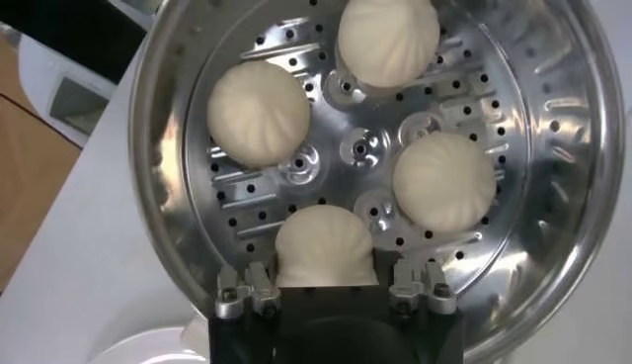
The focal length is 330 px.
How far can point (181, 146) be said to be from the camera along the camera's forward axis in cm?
24.7

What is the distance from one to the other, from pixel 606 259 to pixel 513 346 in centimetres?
35.3

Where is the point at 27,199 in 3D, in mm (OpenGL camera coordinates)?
(-1045, -41, -1155)

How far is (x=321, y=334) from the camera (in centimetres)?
12.7

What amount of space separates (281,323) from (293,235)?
3.86 inches

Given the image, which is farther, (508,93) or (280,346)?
(508,93)

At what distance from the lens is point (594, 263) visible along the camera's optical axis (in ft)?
1.385

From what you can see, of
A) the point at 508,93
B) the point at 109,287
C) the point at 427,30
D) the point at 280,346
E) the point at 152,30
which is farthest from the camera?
the point at 109,287

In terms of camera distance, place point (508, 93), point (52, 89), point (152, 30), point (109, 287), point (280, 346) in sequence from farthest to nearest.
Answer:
point (52, 89)
point (109, 287)
point (508, 93)
point (152, 30)
point (280, 346)

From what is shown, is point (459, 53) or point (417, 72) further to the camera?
point (459, 53)

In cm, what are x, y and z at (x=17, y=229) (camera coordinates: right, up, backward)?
(-107.9, -15.0, -115.4)

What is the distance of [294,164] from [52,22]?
750mm

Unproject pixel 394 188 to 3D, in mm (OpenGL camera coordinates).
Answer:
(57, 0, -242)

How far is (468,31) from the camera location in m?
0.262

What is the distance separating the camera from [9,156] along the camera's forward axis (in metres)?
1.152

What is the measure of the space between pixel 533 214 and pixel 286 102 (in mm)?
189

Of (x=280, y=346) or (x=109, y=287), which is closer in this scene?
(x=280, y=346)

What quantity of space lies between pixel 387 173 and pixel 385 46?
95mm

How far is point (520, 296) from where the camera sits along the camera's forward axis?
0.622 ft

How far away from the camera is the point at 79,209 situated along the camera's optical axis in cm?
40.2

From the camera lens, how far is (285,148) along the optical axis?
23.2cm

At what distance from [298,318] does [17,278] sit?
0.449 meters

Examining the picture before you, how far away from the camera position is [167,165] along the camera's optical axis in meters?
0.223
